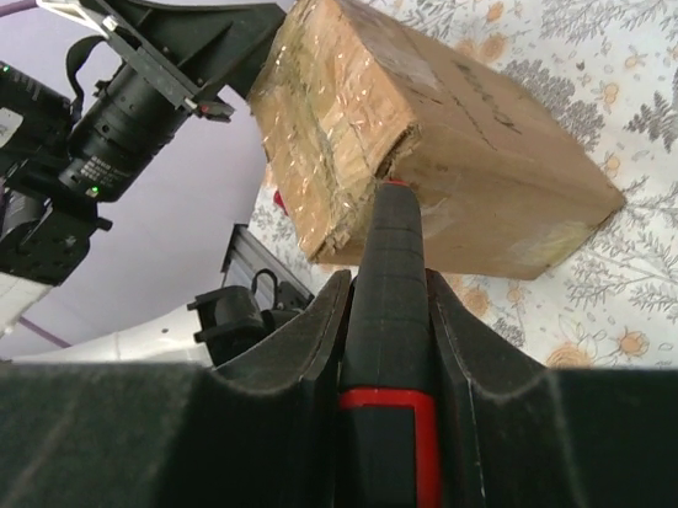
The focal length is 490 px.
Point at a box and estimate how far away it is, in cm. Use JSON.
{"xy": [362, 101], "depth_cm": 24.0}
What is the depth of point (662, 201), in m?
0.337
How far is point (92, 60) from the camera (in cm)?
66.6
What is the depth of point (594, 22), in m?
0.397
